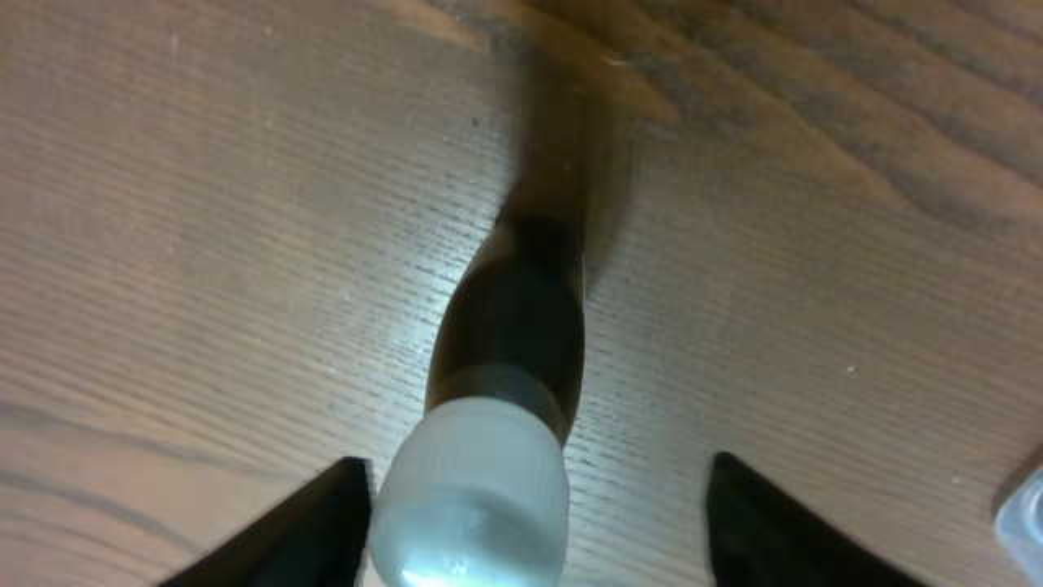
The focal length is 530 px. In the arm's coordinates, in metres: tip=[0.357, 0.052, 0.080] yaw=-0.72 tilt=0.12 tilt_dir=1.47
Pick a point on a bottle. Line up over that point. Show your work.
Bottle: at (468, 529)
Spot straight below the gripper: (520, 482)
Offset right in the picture ≈ -0.005 m
Offset up in the picture ≈ 0.009 m (as if seen from straight overhead; perspective puts the point's pixel below the landing spot)
Picture right, in the arm's axes = (cos(yaw), sin(yaw)) = (cos(-0.72), sin(-0.72)) = (0.752, -0.659)
Picture up, in the arm's axes = (-sin(yaw), cos(yaw)) = (0.659, 0.752)
Move = offset right · picture right + offset up · picture up = -0.005 · (0.752, -0.659) + 0.009 · (0.659, 0.752) = (0.002, 0.010) m
Goal = tip + move = (0.357, 0.052) + (0.002, 0.010) = (0.359, 0.062) m
Distance to move = √(0.002² + 0.010²) = 0.010 m
Lined up before moving (within 0.02 m)? 0.010 < 0.02, so yes
